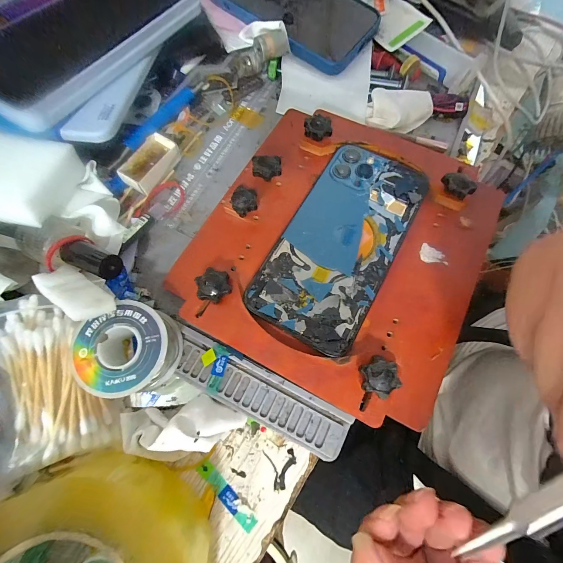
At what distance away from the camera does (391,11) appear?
274mm

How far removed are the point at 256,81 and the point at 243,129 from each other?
0.187 ft

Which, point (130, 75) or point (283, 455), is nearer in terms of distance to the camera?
point (283, 455)

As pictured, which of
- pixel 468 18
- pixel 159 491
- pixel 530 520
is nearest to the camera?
pixel 530 520

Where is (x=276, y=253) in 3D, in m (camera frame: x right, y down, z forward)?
(-0.003, -0.020, 0.198)

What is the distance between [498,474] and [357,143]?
30.8cm

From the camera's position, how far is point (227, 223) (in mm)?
214

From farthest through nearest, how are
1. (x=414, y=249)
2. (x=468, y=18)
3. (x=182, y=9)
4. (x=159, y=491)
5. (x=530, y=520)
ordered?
1. (x=468, y=18)
2. (x=182, y=9)
3. (x=414, y=249)
4. (x=159, y=491)
5. (x=530, y=520)

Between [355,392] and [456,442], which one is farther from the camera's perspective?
[456,442]

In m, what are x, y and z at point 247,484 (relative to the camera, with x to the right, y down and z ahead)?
(-0.021, 0.126, 0.173)

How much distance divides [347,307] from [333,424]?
0.253ft

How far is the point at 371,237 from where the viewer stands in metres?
0.20

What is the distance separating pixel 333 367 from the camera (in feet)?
0.56

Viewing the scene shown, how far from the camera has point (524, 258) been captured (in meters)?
0.13

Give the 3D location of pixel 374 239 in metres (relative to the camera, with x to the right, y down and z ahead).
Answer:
(0.068, -0.030, 0.202)

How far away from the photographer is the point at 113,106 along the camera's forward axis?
20.5 centimetres

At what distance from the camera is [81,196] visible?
0.21 m

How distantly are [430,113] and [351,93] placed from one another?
7.5cm

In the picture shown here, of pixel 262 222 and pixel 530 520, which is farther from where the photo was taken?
pixel 262 222

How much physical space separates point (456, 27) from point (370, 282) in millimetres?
303

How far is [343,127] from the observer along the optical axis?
237 mm

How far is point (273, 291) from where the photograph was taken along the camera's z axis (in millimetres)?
189

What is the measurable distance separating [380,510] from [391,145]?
0.25m
